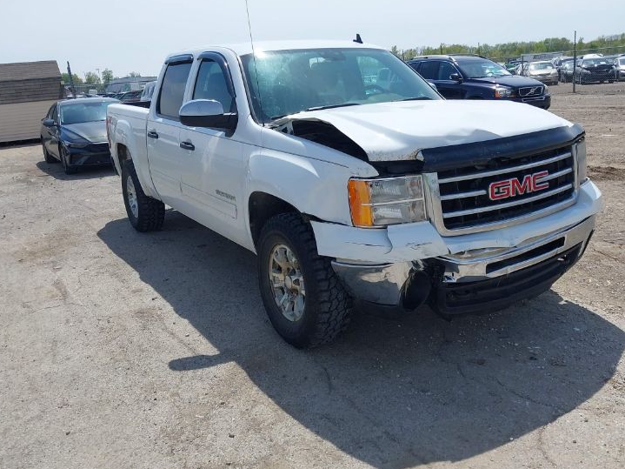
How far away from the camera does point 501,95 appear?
14084 mm

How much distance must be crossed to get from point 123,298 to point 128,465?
2466mm

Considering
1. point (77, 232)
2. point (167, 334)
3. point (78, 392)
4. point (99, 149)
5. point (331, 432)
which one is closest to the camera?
point (331, 432)

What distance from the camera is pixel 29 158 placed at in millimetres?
16974

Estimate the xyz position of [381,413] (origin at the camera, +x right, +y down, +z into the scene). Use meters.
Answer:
(0.38, 0.99, 3.36)

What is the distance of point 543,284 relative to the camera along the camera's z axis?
3714mm

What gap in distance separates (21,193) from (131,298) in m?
7.01

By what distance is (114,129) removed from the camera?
7288 mm

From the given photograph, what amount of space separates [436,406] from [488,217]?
1.11 m

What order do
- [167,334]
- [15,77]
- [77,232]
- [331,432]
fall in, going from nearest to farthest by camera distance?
1. [331,432]
2. [167,334]
3. [77,232]
4. [15,77]

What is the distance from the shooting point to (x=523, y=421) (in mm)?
3163

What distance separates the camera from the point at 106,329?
4.76 m

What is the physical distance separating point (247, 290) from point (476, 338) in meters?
2.09

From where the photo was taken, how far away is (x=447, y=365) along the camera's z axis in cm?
379

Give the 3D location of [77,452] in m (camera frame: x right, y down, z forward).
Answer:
(-1.23, 1.14, 3.23)

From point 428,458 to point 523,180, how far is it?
1689mm

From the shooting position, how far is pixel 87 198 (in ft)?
33.2

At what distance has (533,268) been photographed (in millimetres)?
3678

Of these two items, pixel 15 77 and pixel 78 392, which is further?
pixel 15 77

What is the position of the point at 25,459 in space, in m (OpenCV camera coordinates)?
(-1.50, 1.18, 3.22)

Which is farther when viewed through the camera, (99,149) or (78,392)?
(99,149)

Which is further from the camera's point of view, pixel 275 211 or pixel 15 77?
pixel 15 77

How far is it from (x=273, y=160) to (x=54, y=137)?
436 inches
